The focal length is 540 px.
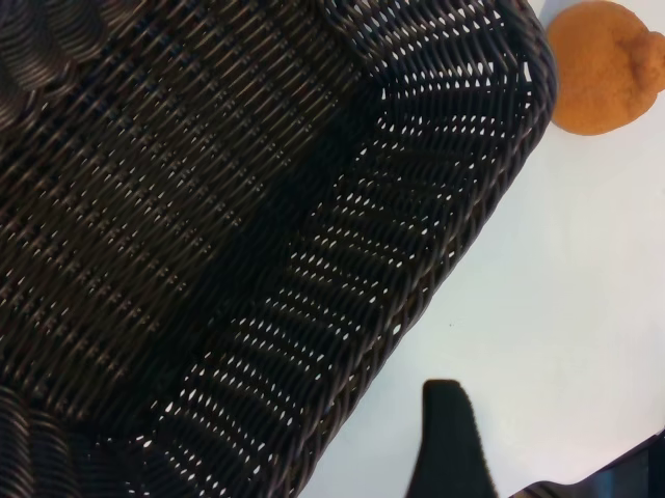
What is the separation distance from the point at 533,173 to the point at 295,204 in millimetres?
160

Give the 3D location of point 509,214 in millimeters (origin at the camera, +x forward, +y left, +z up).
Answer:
(332, -105, 13)

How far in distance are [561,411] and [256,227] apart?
0.293 metres

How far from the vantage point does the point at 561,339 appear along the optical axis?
1.297 feet

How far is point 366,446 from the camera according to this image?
1.044 feet

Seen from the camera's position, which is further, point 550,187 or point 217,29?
point 550,187

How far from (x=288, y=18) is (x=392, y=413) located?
0.228 m

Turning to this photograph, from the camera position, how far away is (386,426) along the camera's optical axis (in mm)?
322

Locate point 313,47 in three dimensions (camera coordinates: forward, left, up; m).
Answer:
(0.263, 0.013, 0.092)

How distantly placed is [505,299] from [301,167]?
16.7 centimetres

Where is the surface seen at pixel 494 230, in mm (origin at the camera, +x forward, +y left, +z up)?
(329, -95, 3)

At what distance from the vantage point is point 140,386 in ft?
0.825

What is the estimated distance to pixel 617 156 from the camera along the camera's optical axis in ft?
1.214

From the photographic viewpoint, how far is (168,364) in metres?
0.255

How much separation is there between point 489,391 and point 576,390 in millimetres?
92

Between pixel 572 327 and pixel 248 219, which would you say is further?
pixel 572 327

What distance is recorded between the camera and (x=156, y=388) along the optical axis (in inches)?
9.96

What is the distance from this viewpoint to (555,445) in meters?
0.419

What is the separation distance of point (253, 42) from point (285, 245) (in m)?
0.096

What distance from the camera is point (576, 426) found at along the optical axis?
1.402ft
